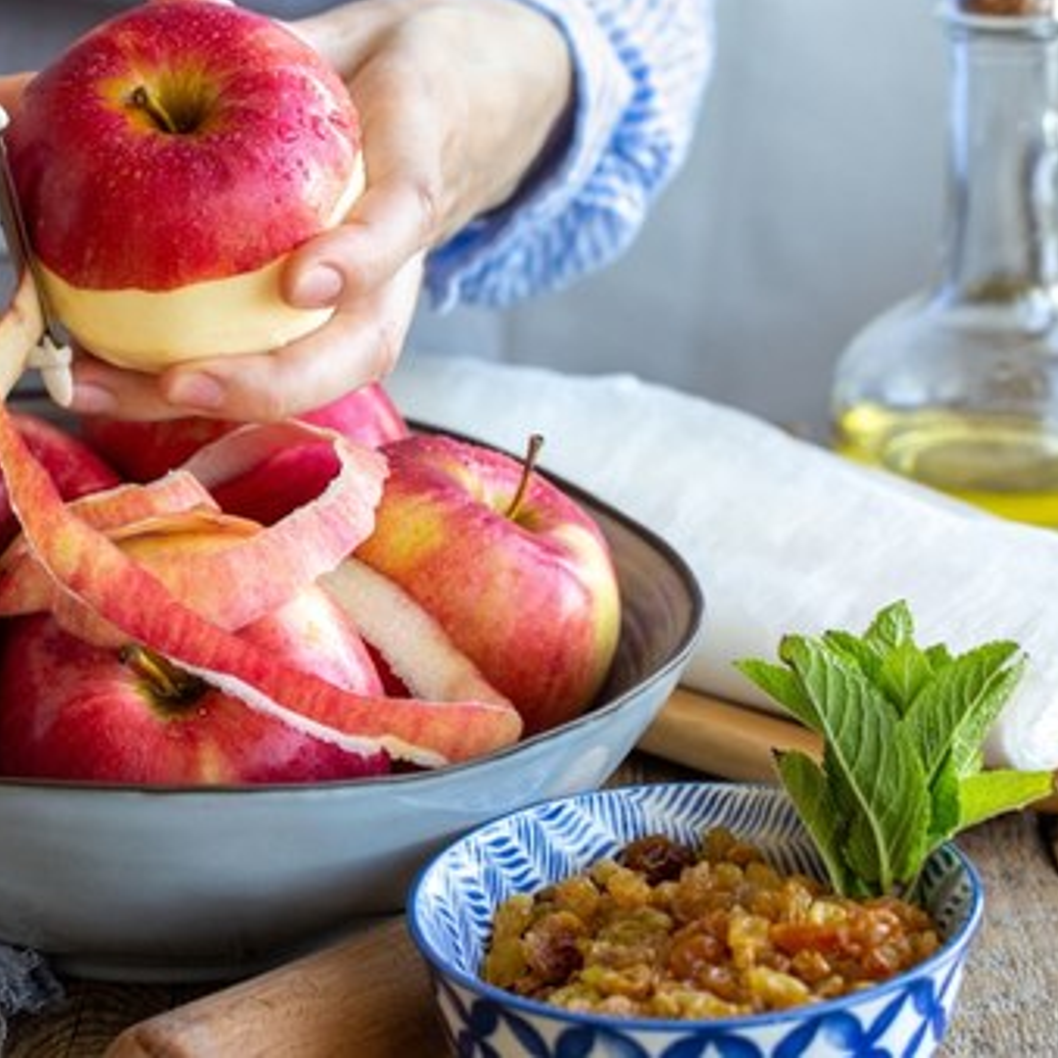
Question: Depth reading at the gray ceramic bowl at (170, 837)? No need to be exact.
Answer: 0.76 meters

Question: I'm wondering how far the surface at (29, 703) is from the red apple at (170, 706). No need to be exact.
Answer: 0.03 meters

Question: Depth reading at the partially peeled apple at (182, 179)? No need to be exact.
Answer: 0.78 meters

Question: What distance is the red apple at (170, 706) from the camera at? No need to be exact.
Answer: 0.79 meters

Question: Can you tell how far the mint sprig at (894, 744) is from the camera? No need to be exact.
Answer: 0.76 meters

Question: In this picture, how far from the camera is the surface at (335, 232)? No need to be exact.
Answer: 0.80 meters

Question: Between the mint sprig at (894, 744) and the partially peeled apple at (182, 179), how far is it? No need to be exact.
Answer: 0.19 meters

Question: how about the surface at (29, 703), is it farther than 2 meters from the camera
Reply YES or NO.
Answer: NO

